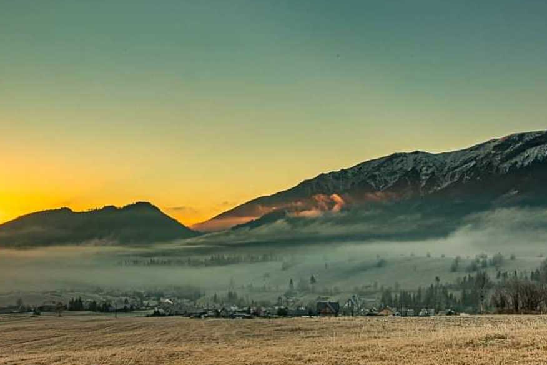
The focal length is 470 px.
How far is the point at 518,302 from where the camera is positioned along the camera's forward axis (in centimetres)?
6590

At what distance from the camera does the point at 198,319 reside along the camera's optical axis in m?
55.9

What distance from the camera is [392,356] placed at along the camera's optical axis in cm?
1884

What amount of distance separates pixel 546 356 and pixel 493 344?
12.5 feet

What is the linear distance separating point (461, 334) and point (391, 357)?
7398 millimetres

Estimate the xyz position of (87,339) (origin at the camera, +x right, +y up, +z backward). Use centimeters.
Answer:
(-1535, -1351, -3991)

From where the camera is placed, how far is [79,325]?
54.3 metres

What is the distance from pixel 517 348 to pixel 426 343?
424 cm

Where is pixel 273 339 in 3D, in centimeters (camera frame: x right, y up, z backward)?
(16, -1084, -3102)

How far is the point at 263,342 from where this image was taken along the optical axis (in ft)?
94.3

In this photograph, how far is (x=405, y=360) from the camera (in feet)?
58.0

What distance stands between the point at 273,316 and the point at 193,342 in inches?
1247

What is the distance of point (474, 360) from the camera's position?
54.2 ft

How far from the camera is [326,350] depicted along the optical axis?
71.9 feet

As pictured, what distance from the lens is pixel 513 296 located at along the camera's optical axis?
241 ft

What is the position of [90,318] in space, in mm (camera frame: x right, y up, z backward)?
(-26412, -20584, -69960)
